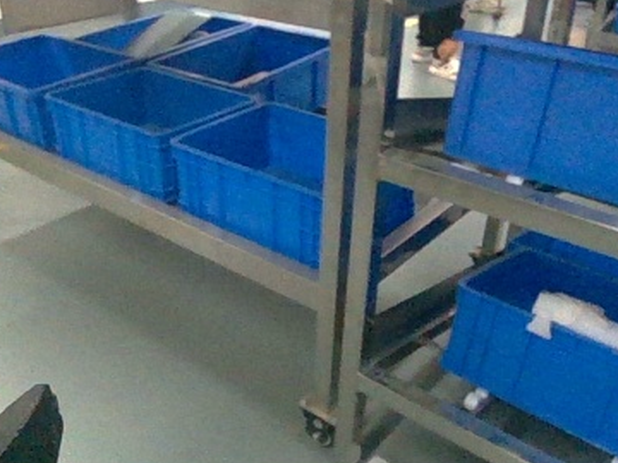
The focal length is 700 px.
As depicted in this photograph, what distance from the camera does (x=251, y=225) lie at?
138.8 cm

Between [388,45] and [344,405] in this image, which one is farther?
[344,405]

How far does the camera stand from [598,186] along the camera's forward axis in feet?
2.93

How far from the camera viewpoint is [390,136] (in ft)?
3.33

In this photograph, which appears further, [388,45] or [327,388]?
[327,388]

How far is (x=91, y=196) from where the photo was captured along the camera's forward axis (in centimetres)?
165.1

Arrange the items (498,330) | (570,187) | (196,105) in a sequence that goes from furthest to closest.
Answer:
1. (196,105)
2. (498,330)
3. (570,187)

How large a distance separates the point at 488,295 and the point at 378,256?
0.657 feet

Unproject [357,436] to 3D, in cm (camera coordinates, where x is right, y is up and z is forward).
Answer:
(9.4, -39.8, 133.8)

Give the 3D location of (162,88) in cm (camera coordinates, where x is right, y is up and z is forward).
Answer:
(-39.7, 38.7, 188.9)

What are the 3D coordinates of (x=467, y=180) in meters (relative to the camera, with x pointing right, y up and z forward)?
(0.215, 0.068, 0.957)

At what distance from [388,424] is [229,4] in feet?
3.00

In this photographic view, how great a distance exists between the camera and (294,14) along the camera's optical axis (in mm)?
1063

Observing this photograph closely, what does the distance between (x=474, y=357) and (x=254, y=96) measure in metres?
0.85

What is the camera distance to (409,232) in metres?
1.44

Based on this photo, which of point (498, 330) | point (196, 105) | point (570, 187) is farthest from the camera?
point (196, 105)

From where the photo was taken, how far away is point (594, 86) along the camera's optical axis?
2.857 ft

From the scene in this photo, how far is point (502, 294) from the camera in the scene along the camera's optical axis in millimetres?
1291

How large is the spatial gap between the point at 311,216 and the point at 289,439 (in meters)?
0.50

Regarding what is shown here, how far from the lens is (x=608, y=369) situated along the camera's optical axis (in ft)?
3.47

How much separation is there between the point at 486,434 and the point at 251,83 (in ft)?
3.62

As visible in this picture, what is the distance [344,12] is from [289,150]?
26.66 inches

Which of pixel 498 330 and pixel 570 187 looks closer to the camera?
pixel 570 187
